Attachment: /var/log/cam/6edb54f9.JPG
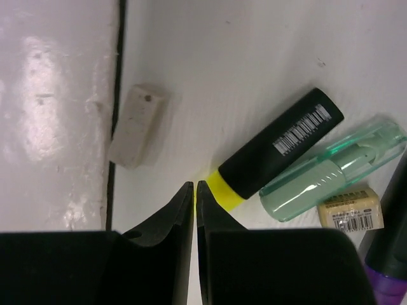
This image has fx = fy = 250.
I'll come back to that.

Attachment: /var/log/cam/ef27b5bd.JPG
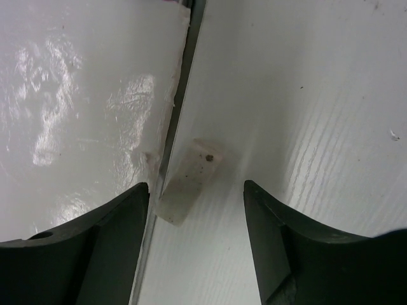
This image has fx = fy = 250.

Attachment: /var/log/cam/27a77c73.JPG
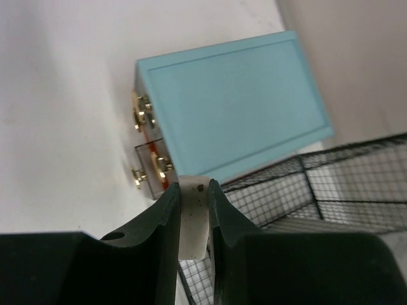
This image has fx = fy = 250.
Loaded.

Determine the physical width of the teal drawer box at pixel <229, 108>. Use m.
about 0.162 m
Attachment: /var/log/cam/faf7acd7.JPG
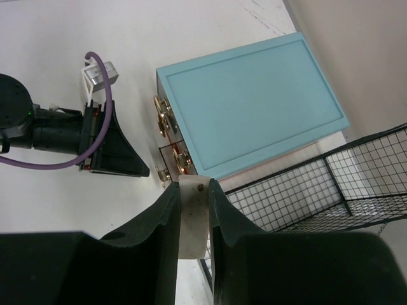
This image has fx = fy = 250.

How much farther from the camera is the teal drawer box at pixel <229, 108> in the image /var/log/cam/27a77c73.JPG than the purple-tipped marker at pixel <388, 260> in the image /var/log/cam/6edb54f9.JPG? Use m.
0.162 m
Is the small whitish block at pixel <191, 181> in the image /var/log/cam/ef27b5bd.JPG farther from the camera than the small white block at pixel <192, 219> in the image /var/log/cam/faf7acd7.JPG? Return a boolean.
true
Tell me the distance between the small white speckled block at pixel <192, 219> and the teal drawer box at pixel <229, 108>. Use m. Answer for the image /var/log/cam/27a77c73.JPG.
about 0.194 m
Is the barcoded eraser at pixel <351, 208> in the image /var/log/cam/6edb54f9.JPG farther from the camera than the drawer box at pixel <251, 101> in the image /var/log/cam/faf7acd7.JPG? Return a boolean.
false
